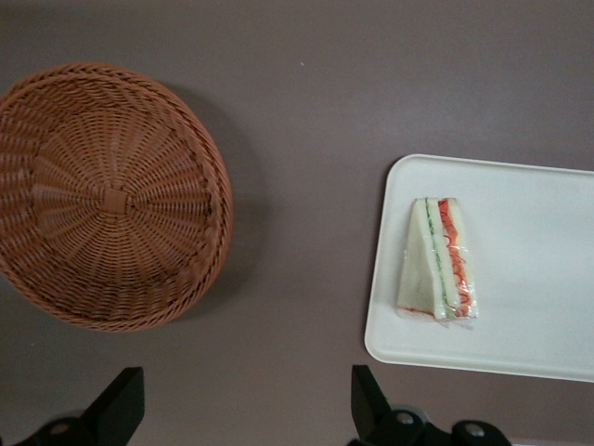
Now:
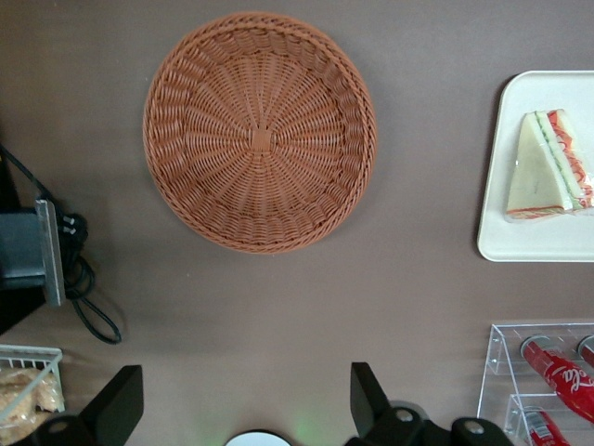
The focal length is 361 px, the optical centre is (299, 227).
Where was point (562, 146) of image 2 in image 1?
[447, 241]
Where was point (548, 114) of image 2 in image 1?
[440, 202]
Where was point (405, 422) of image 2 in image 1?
on the gripper
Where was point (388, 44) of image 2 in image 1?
[264, 110]
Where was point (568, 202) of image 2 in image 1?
[441, 310]
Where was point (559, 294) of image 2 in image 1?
[462, 406]
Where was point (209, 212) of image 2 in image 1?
[50, 276]
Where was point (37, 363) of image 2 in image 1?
out of view
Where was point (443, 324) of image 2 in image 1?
[328, 431]
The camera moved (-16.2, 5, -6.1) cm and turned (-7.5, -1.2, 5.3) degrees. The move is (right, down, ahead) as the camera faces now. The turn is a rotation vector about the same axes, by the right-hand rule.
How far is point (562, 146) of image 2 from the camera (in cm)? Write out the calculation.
In image 1: (447, 241)
Lens distortion: small
Corrected for the turn = (447, 241) rotated by (7.5, 1.2, -5.3) degrees = (455, 179)
Disparity in x = 455 - 562 = -107 px
Pixels from centre = 455 - 299 = 156 px
Depth = (focal length * move right - pixels from centre * move ahead) / disparity = (361 * (-16.2) - 156 * (-6.1)) / (-107) = (-5848.2 - (-951.6)) / (-107) = -4896.6 / (-107) = 45.8 cm
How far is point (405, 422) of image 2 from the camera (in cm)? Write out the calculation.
In image 1: it moves with the camera, so can't triangulate
Estimated depth ≈ 10.3 cm
